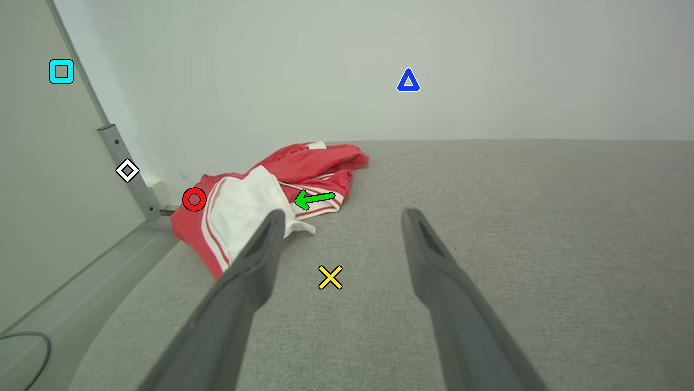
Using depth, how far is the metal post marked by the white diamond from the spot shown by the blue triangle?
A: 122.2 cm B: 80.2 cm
B
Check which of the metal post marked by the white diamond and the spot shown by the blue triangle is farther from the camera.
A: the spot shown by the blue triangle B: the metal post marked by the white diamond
B
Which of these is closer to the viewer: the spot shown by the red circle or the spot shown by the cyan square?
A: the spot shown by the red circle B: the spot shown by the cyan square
A
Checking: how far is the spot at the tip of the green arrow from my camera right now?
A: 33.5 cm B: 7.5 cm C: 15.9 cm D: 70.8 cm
A
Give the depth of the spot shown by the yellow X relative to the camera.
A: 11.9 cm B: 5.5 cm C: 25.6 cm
C
